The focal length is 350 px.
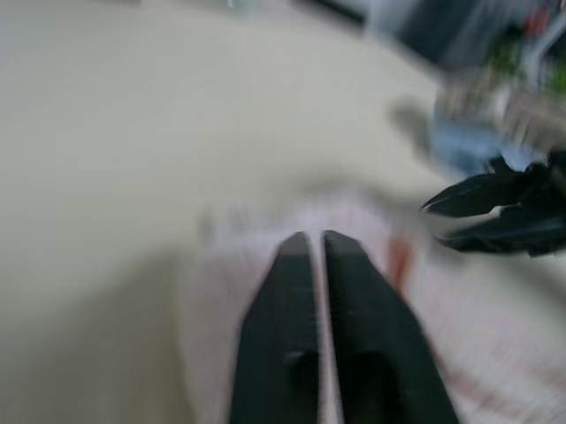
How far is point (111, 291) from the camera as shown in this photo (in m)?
0.13

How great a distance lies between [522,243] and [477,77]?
237mm

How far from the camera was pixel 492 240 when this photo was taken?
0.20 metres

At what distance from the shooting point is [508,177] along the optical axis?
8.15 inches

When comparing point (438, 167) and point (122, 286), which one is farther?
point (438, 167)

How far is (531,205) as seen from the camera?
0.20 m

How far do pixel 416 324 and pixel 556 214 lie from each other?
174mm

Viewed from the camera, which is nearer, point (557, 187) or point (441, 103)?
point (557, 187)

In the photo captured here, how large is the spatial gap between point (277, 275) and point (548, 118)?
0.38 meters

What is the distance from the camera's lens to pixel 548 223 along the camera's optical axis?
0.605ft

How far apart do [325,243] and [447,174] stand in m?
0.31

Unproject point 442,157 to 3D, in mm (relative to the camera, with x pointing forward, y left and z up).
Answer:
(359, -165, 58)

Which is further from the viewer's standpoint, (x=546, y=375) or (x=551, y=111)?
(x=551, y=111)

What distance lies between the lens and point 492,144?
13.79 inches

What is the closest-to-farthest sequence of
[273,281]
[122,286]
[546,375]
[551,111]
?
1. [273,281]
2. [122,286]
3. [546,375]
4. [551,111]

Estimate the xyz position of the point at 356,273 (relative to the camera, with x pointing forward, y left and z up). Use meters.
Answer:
(0.073, -0.015, -0.013)

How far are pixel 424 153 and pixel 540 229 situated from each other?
0.20m

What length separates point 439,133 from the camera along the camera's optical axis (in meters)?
0.36

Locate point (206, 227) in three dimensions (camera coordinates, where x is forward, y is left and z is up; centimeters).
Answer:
(16.7, 3.7, -0.7)

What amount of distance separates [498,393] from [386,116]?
12.19 inches

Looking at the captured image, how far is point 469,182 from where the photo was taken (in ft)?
0.70

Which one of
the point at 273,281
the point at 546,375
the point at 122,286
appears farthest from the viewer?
the point at 546,375

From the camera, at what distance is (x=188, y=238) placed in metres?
0.16
